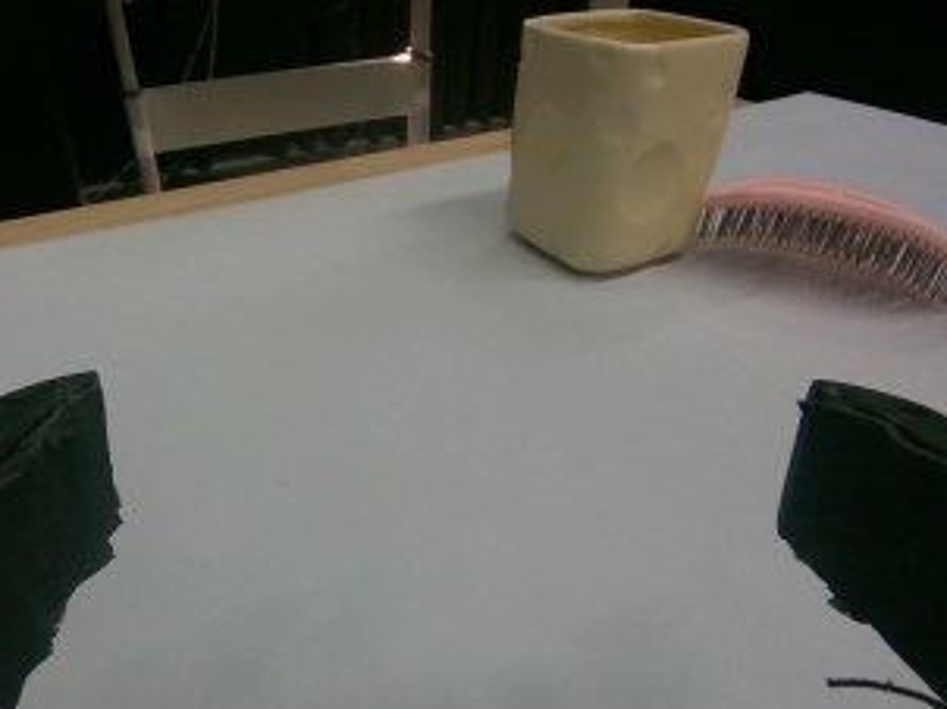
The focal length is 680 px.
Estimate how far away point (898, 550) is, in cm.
7.0
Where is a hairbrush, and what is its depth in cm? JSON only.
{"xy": [820, 221], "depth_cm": 32.8}
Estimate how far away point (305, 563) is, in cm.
20.7
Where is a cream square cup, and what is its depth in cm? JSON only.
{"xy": [628, 76], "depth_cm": 28.8}
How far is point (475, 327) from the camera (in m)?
0.312
